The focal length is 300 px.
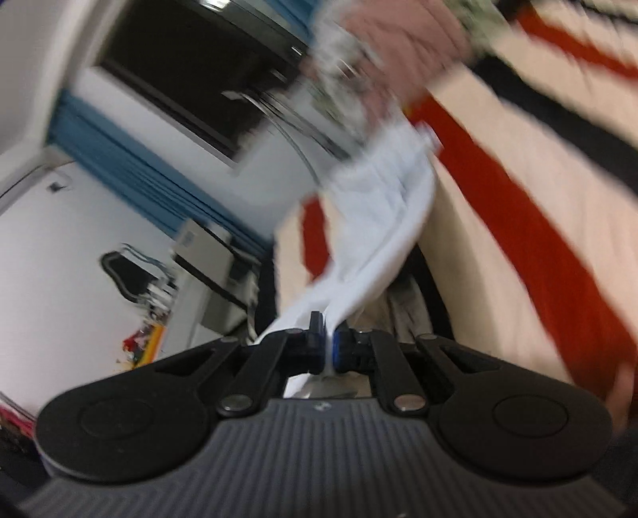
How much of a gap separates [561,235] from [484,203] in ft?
0.467

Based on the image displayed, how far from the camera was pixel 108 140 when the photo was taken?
5.435 ft

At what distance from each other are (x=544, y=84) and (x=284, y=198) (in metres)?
1.881

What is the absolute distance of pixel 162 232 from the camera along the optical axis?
2113 mm

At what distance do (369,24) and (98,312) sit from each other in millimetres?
2010

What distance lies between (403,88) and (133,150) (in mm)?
1871

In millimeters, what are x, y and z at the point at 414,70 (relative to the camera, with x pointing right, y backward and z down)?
(353, -977, -693)

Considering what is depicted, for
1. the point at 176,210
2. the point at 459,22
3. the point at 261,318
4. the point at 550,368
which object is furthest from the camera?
the point at 176,210

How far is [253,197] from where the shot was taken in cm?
213.1

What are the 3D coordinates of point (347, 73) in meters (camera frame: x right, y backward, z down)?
(0.099, -1.147, -0.769)

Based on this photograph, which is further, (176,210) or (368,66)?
(176,210)

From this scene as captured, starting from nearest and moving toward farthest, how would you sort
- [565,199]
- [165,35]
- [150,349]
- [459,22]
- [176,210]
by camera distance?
[565,199] → [459,22] → [150,349] → [165,35] → [176,210]

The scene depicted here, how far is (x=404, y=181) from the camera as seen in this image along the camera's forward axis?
566 millimetres

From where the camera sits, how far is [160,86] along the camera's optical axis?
1.653 metres

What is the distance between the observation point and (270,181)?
2.045m

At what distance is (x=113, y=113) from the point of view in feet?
5.356

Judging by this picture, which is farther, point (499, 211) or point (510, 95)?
point (510, 95)

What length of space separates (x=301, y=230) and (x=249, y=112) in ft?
4.744

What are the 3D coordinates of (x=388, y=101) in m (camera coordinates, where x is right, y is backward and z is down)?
(0.288, -1.193, -0.651)

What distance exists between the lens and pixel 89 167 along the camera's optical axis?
1733 millimetres

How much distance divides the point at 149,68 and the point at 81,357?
75.57 inches

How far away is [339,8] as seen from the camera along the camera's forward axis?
1.056m

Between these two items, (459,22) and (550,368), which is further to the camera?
(459,22)
